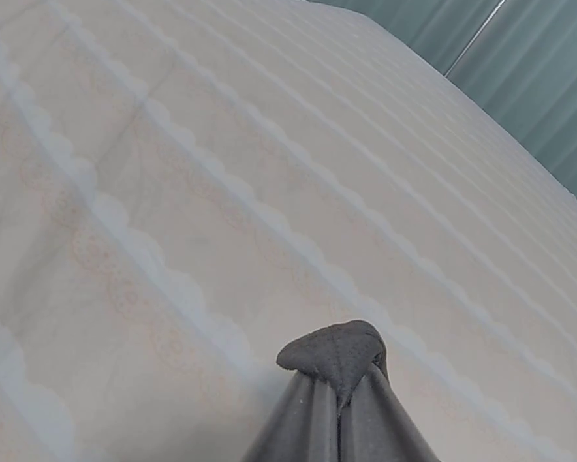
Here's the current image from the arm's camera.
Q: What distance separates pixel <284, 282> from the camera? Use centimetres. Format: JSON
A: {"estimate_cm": 18.7}
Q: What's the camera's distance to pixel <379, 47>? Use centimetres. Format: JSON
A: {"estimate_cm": 71.8}
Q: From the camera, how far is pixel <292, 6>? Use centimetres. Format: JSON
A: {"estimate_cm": 59.9}
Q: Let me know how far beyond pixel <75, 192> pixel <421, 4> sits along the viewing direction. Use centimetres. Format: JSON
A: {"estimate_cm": 93.1}
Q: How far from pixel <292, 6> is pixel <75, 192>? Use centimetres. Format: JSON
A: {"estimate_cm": 62.7}
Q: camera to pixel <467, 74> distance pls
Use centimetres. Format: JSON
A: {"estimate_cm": 112.0}
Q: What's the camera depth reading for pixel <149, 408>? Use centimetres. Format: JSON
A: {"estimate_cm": 12.3}
